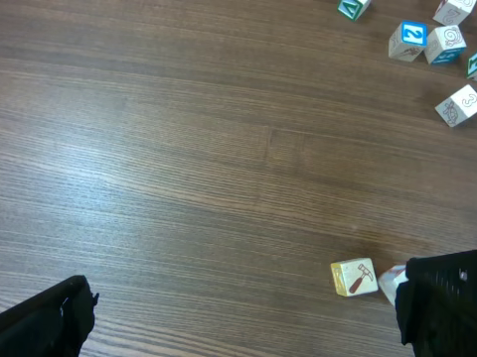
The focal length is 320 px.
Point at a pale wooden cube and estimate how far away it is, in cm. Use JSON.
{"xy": [464, 103], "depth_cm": 34.8}
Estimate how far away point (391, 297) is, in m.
0.300
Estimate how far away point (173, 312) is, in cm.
30.2
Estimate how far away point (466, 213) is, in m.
0.347
